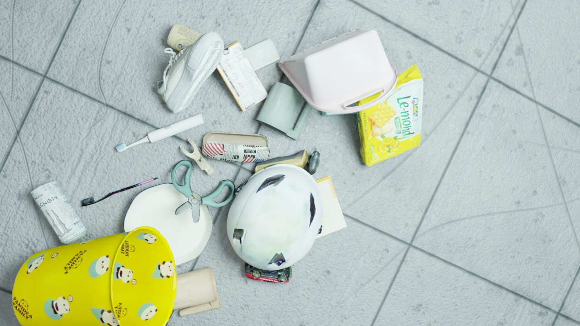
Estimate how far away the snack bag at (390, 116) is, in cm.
99.4
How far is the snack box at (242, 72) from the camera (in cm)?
98.5
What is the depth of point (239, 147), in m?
0.96
